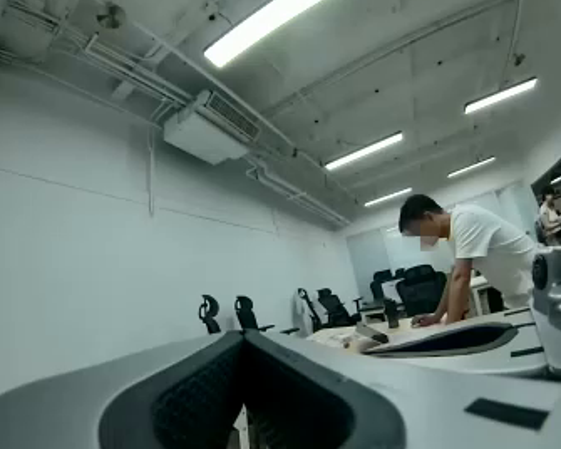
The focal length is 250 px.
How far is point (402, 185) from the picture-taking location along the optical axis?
6.324m

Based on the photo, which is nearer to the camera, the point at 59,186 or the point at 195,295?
the point at 59,186

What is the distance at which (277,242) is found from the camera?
4.164 metres

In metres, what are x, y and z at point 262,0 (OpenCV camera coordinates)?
(-0.079, -1.738, 1.572)

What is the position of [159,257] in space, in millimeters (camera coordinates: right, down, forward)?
(-1100, 313, 2151)

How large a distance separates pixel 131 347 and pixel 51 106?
2.096 m

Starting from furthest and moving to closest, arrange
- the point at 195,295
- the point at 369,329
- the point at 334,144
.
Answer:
the point at 334,144 → the point at 195,295 → the point at 369,329

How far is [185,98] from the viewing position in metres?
2.186

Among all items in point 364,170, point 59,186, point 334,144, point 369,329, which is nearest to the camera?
point 369,329

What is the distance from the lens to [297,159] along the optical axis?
469.7cm

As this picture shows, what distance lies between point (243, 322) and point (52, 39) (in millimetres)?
2961

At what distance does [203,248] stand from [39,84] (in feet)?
7.385

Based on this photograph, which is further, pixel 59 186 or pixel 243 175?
pixel 243 175

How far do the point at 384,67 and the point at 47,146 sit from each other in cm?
380.0

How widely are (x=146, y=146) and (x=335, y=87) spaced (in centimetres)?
253.8

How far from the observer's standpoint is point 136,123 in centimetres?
222.1

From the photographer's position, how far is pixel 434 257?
19.373 ft

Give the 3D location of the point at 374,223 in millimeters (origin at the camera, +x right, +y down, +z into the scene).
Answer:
(2473, -12, 6641)

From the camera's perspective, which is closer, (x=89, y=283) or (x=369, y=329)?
(x=369, y=329)

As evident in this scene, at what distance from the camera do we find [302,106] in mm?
3409

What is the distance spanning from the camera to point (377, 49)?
2376 mm

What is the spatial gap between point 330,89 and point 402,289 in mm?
2604

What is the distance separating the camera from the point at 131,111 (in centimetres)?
212.6
